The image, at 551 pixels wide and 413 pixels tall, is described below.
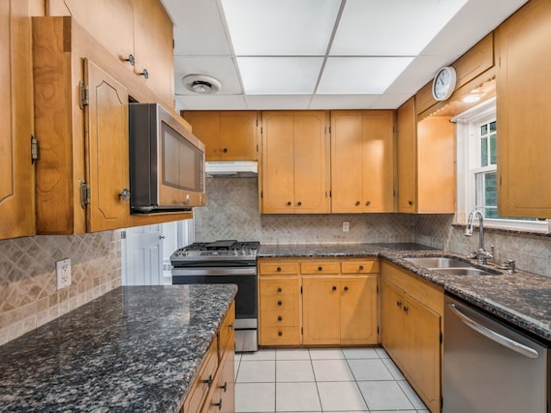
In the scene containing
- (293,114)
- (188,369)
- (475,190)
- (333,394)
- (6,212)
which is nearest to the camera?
(6,212)

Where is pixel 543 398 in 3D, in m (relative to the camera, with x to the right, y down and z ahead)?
(0.96, 0.69, 1.02)

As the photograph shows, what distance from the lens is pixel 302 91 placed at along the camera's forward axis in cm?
251

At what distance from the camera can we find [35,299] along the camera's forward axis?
3.56 feet

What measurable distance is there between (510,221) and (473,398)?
4.02 ft

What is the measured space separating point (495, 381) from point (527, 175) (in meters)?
0.97

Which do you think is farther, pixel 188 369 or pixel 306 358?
pixel 306 358

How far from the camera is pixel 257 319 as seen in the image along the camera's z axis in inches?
104

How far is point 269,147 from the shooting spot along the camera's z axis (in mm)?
2984

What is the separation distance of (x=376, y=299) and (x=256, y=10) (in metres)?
2.44

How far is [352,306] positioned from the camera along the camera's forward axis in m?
2.67

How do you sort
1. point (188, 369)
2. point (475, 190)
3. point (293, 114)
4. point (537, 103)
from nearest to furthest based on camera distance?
point (188, 369)
point (537, 103)
point (475, 190)
point (293, 114)

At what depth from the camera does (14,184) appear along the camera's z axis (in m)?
0.69

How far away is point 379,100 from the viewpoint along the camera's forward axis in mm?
2708

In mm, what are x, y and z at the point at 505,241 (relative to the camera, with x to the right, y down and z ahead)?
(1555, 235, 1927)

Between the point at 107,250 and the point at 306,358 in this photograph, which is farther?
the point at 306,358

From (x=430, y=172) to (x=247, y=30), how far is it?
1911 mm

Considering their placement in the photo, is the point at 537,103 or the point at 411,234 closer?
the point at 537,103

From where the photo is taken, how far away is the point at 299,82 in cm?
235

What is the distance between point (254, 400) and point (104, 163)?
1.88 m

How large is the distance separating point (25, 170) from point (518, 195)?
199cm

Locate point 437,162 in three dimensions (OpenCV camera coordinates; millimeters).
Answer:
(1442, -389, 2557)

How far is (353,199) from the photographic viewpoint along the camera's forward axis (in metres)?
2.99
